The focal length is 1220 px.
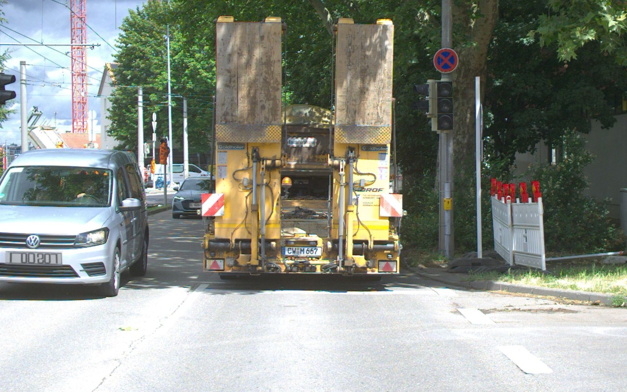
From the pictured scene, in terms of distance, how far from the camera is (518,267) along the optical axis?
59.7 ft

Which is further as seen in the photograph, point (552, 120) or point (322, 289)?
point (552, 120)

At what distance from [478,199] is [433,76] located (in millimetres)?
3716

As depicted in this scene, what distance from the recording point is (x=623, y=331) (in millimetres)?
11691

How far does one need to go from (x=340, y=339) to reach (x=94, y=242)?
4541 mm

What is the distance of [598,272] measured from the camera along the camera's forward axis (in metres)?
16.3

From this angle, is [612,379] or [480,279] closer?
[612,379]

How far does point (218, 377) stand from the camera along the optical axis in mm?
9004

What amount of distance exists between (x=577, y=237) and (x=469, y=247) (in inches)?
72.7

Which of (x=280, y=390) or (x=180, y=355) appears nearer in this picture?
(x=280, y=390)

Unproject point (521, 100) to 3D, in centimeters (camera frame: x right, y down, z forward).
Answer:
(433, -197, 2531)

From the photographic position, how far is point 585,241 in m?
20.9

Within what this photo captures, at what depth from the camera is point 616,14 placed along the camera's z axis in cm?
1457

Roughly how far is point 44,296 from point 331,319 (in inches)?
151

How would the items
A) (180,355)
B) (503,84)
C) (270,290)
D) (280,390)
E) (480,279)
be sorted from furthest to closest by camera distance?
(503,84)
(480,279)
(270,290)
(180,355)
(280,390)

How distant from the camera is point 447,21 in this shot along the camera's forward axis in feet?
81.7

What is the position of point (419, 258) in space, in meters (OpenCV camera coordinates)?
(1.76, 1.04, 20.21)

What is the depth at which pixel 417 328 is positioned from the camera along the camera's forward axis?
1186 cm

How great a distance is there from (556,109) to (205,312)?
16403mm

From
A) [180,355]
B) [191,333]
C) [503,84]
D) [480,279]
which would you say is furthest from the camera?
[503,84]

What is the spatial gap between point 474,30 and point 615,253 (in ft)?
14.9

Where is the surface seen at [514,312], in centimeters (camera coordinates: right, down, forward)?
(219, 126, 1327)

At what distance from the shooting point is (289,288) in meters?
15.8
